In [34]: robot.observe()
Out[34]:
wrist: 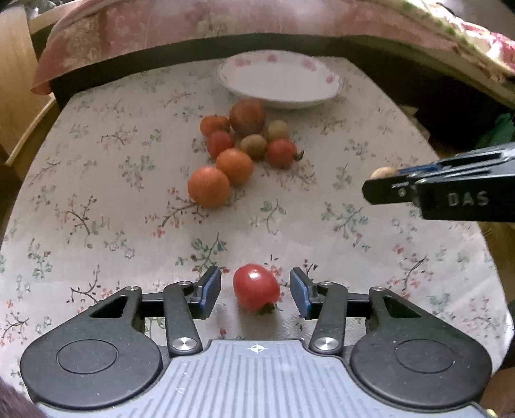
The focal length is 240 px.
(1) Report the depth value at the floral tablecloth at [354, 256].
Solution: 19.4 cm.
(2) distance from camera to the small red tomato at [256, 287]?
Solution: 13.5 cm.
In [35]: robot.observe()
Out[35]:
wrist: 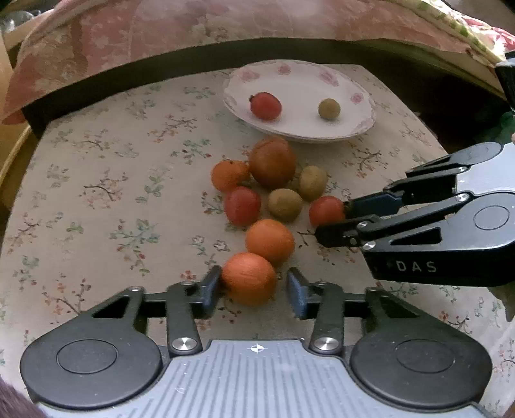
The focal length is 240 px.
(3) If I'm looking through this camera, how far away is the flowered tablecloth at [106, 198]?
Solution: 20.1 cm.
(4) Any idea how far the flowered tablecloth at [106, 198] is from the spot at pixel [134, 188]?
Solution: 3.1 cm.
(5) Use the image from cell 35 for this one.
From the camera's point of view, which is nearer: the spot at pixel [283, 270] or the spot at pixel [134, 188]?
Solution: The spot at pixel [283, 270].
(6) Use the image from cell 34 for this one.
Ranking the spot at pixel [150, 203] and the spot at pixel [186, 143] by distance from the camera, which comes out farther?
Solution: The spot at pixel [186, 143].
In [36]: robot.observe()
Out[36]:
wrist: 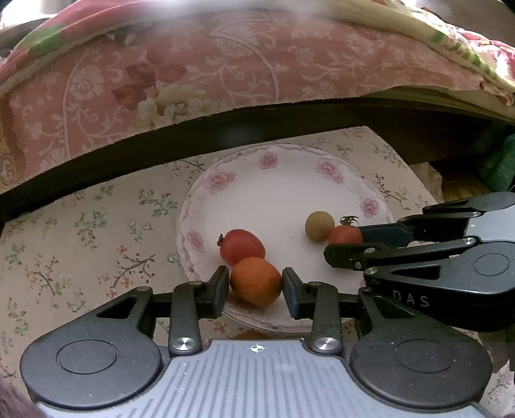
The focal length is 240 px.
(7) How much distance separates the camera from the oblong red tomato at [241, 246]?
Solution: 17.7 cm.
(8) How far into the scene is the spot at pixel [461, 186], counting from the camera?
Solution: 69.0 cm.
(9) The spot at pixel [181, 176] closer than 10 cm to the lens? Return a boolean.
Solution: False
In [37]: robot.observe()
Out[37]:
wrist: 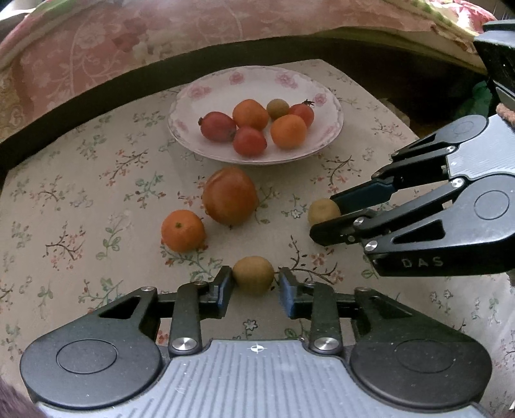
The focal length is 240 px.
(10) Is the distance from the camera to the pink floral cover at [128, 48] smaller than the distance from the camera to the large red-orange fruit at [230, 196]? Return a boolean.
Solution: False
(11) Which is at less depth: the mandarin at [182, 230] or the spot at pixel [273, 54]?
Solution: The mandarin at [182, 230].
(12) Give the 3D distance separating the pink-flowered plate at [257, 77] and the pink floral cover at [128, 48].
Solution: 18.2 cm.
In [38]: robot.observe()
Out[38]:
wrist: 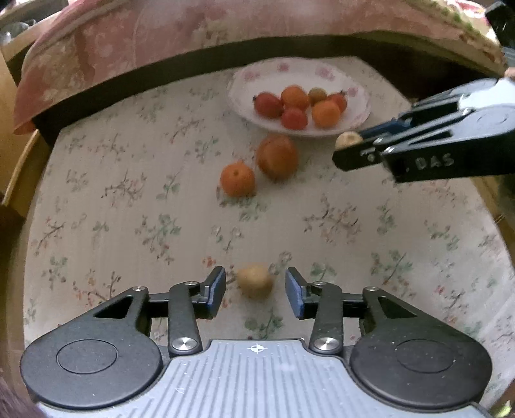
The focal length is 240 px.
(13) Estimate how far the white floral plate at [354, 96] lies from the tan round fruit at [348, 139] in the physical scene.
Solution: 15.3 cm.
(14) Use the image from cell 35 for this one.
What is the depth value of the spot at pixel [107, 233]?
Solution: 18.2 cm.
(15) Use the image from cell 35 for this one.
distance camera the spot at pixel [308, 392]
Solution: 4.1 cm.
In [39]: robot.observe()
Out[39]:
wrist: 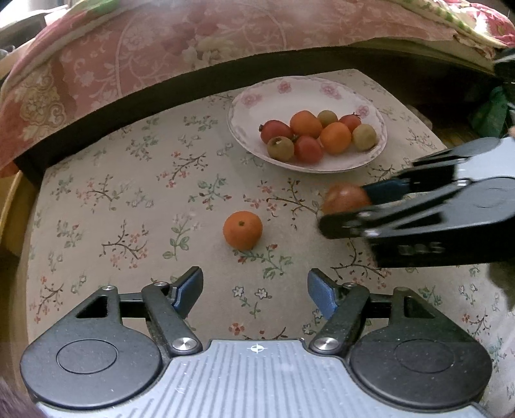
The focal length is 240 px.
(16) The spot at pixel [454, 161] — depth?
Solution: 11.8 cm.
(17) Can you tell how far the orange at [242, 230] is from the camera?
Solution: 19.0 cm.
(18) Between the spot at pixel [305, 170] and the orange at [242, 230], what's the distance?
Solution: 7.6 cm.
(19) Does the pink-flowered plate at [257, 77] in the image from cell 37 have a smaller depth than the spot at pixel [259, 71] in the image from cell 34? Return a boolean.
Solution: True
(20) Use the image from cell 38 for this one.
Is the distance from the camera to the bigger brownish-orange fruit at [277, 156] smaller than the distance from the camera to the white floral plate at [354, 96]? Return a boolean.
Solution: True
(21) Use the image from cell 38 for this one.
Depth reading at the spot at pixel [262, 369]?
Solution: 5.0 cm.
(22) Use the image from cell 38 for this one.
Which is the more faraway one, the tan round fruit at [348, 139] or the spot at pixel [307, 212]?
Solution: The spot at pixel [307, 212].
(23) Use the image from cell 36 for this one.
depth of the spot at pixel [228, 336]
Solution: 16.6 cm.
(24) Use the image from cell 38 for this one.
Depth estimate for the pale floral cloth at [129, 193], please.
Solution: 23.5 cm.
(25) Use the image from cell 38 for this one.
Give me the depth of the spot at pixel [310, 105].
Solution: 28.6 cm.
